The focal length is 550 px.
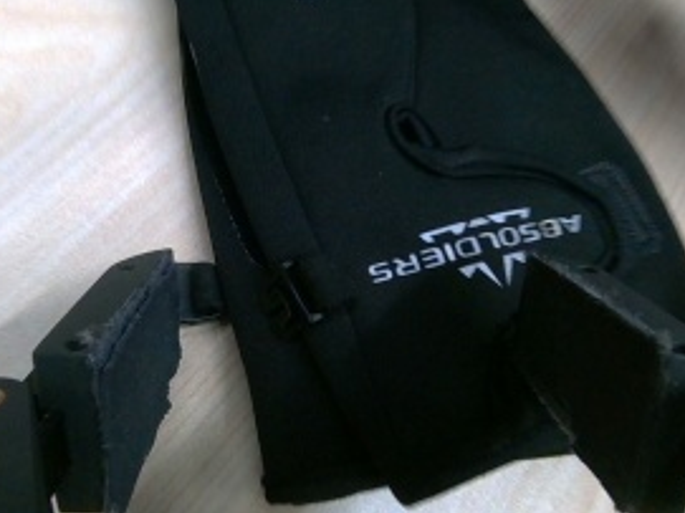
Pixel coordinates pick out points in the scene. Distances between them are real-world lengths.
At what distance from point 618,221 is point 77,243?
10.9cm

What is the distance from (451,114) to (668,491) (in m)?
0.085

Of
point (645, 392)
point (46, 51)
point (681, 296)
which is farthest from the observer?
point (46, 51)

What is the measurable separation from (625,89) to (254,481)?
0.616 feet

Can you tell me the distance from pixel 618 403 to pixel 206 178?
0.092m

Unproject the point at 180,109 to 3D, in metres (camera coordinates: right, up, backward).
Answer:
(-0.041, 0.037, -0.135)

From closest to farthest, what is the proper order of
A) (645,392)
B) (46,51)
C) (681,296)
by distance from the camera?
1. (645,392)
2. (681,296)
3. (46,51)

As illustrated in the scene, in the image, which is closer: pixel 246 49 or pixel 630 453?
pixel 630 453

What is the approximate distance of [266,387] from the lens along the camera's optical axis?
0.105 meters

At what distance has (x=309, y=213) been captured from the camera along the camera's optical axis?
114mm

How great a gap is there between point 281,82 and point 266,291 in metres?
0.052

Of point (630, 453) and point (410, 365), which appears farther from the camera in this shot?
point (410, 365)

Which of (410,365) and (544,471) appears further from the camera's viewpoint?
(544,471)

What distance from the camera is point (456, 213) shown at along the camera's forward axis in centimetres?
11.6

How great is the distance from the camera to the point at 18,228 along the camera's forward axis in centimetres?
11.1

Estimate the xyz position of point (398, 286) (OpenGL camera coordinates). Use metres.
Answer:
(0.011, -0.006, -0.110)

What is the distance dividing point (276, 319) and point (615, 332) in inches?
2.07

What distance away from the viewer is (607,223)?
0.106 meters

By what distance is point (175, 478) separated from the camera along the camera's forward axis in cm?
10.6

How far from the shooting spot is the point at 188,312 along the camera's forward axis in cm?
10.4

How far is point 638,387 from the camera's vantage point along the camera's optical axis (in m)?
0.070

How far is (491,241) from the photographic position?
11.2cm

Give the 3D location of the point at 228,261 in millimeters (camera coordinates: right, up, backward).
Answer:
(-22, -1, -102)
